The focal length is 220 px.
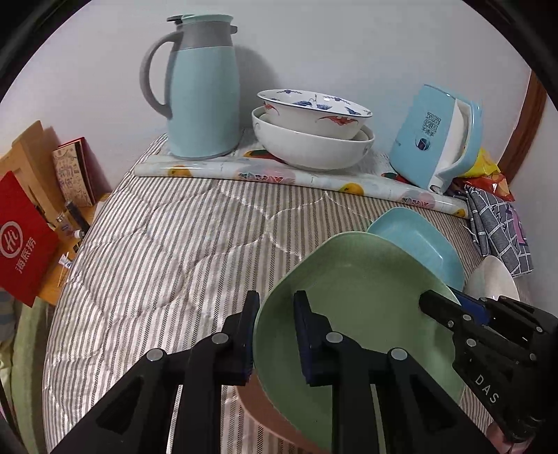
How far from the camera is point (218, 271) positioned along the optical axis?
0.204 meters

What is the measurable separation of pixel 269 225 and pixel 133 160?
1.497 feet

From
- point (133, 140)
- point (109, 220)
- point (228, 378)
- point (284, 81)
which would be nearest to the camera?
point (228, 378)

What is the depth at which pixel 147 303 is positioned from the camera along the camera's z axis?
17.4cm

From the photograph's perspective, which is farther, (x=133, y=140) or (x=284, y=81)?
(x=133, y=140)

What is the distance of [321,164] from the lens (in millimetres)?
267

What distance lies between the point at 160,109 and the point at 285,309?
1.025 feet

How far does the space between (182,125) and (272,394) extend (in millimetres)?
335

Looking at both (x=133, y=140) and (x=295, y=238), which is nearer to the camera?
(x=295, y=238)

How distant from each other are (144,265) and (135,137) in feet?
1.299

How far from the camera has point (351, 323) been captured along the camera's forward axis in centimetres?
13.4

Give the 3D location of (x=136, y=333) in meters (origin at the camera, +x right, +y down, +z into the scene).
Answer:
(-0.129, 0.084, 0.155)

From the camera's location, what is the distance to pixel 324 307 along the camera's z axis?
135 mm

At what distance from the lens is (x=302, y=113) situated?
227 millimetres

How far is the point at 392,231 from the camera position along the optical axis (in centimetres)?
24.7

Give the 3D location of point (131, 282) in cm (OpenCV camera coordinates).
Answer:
(-15.0, 4.1, 18.4)

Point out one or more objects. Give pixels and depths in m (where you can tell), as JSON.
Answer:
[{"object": "green square plate", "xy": [359, 314], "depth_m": 0.138}, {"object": "red bag", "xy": [24, 238]}, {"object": "blue kettle", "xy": [436, 140], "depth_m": 0.256}, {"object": "rolled fruit-print sheet", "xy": [296, 178], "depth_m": 0.278}, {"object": "blue square plate", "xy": [419, 248], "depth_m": 0.238}, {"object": "white bowl", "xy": [492, 279]}]

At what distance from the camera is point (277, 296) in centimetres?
11.6
